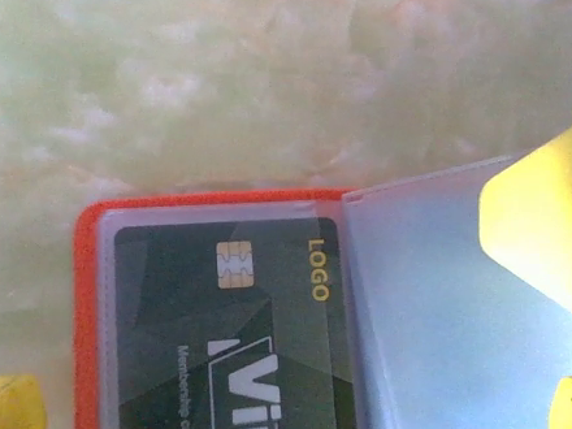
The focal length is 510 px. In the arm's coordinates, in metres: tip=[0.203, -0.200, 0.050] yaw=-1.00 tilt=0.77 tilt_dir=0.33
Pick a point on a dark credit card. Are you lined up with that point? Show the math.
Dark credit card: pixel (239, 423)
Where the gripper would land if lowered straight down: (268, 362)
Offset right in the image ~ -0.006 m
Offset up in the image ~ -0.014 m
Image right, in the arm's axes = (cos(yaw), sin(yaw)) = (cos(-1.00), sin(-1.00)) = (0.540, -0.841)
Image up, in the arm's axes = (-sin(yaw), cos(yaw)) = (0.841, 0.540)
Move = offset right * image right + offset up * image up = -0.006 * (0.540, -0.841) + (-0.014) * (0.841, 0.540) = (-0.015, -0.003) m
New position = tip + move = (0.203, -0.200) + (-0.015, -0.003) = (0.188, -0.203) m
Distance to move = sqrt((-0.015)**2 + (-0.003)**2) = 0.015 m
Lined up (within 0.02 m)? 0.015 < 0.02, so yes
